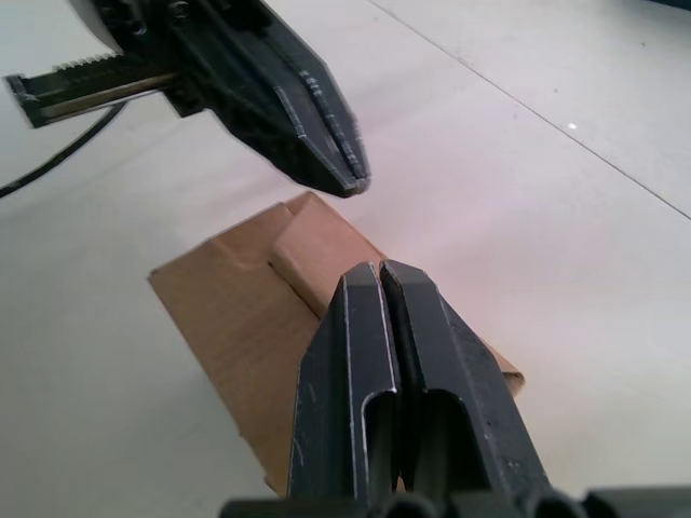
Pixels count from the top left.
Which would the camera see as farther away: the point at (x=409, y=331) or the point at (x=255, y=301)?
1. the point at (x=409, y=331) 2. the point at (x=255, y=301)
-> 2
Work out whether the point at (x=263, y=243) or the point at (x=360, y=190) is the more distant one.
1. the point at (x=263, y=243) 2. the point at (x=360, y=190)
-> 1
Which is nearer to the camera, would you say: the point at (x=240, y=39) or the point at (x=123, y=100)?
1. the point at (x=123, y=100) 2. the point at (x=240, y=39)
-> 2
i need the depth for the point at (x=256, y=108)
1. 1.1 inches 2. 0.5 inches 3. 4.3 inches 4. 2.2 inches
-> 3
